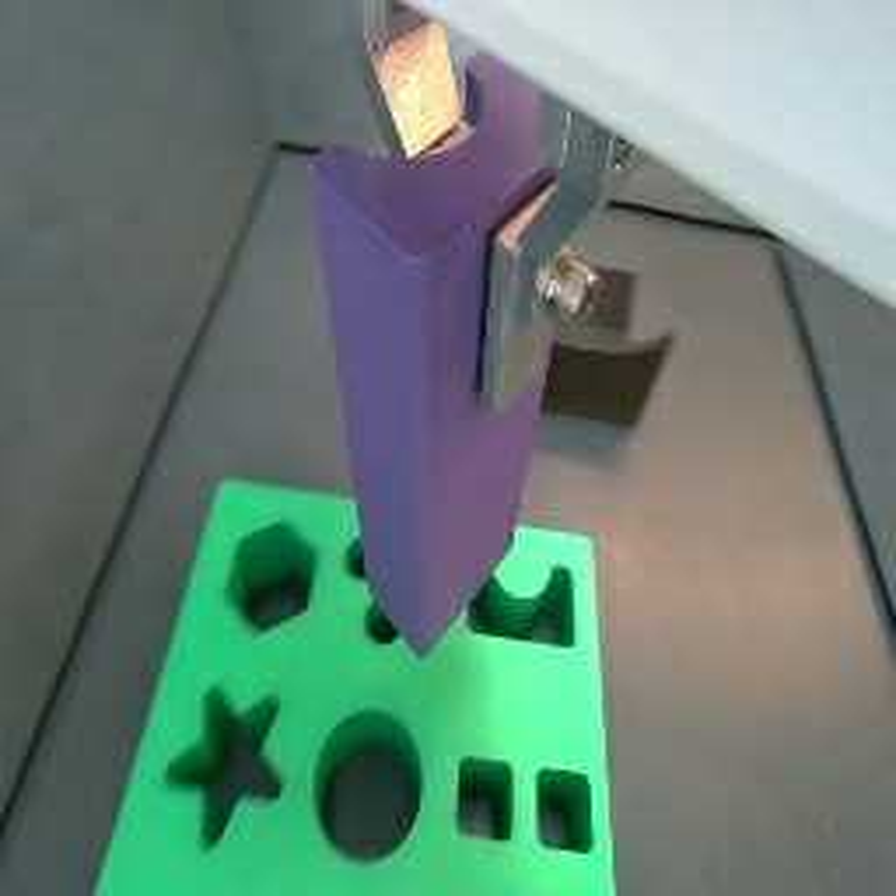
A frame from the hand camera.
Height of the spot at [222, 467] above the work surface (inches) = 0
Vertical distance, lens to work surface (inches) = 13
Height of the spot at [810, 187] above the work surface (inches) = 12
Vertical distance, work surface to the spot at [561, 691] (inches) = 2
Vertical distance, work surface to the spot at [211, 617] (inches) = 2
